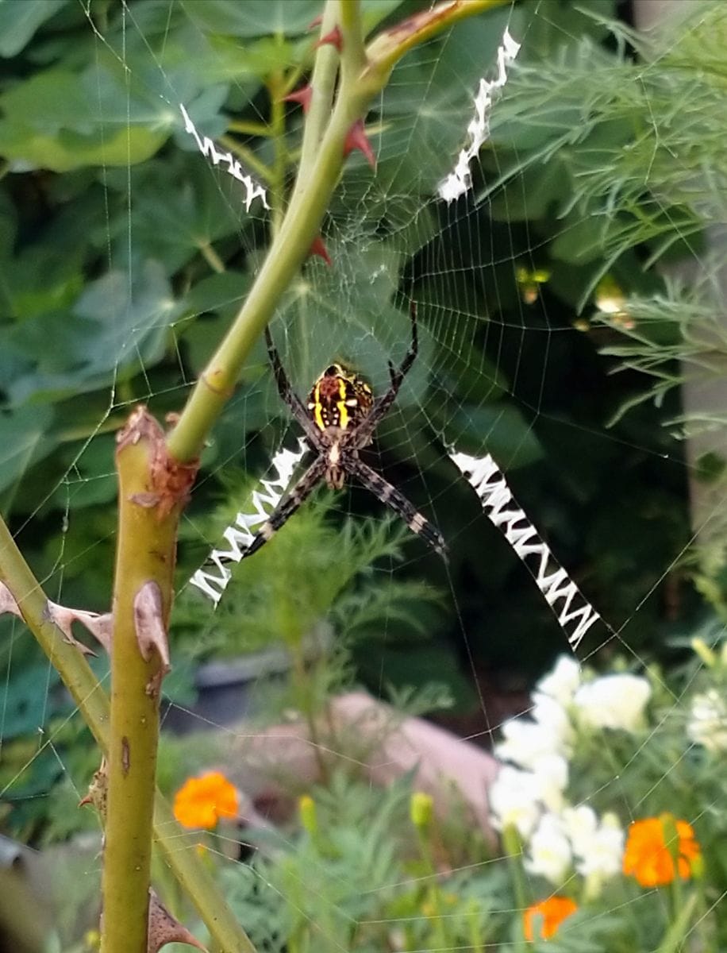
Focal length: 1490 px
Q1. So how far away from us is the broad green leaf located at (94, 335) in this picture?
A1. Roughly 66.7 cm.

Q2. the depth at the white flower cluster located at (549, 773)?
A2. Roughly 65.4 cm.

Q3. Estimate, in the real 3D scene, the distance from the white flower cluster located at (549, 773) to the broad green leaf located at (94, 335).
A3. Roughly 27.9 cm.

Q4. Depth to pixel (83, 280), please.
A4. Roughly 68.9 cm.

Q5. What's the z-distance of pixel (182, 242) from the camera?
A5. Roughly 68.2 cm.

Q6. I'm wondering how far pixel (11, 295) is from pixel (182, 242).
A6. Roughly 8.1 cm.

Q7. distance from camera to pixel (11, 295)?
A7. Roughly 68.1 cm.

